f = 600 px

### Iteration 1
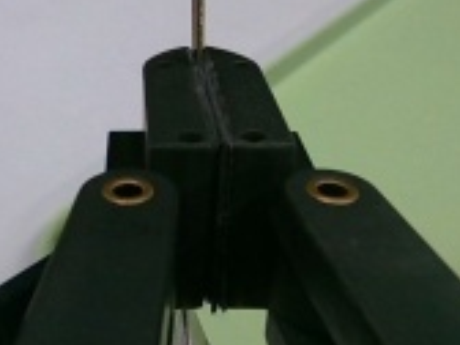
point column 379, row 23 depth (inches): 15.6
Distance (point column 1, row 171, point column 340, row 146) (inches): 6.9

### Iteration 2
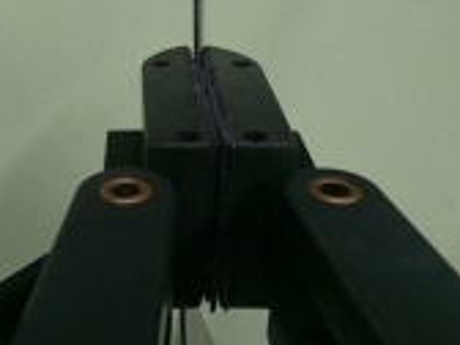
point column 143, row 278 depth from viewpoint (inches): 2.5
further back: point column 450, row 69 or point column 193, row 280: point column 450, row 69
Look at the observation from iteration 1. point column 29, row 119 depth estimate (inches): 11.7
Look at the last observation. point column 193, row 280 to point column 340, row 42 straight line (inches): 4.9
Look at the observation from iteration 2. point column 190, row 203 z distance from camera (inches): 3.3
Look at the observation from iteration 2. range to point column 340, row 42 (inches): 7.5
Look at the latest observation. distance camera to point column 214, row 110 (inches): 3.7
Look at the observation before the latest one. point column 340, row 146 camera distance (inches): 12.7
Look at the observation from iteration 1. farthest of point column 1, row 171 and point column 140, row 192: point column 1, row 171
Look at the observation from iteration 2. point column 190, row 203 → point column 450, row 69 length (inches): 5.9
